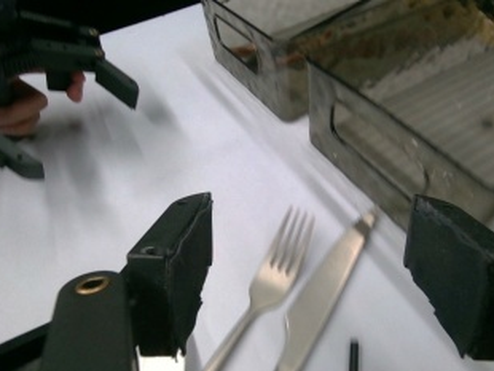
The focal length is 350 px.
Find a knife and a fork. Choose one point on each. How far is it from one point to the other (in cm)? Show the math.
Knife: pixel (306, 314), depth ≈ 19.3 cm
Fork: pixel (271, 282), depth ≈ 20.9 cm
Difference across the image ≈ 2.4 cm
Depth difference = 20.9 − 19.3 = 1.6 cm
Distance = √(difference across the image² + depth difference²) = √(2.4² + 1.6²) = 2.9 cm
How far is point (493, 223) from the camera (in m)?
0.17
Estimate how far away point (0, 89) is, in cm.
25.5
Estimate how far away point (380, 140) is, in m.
0.28
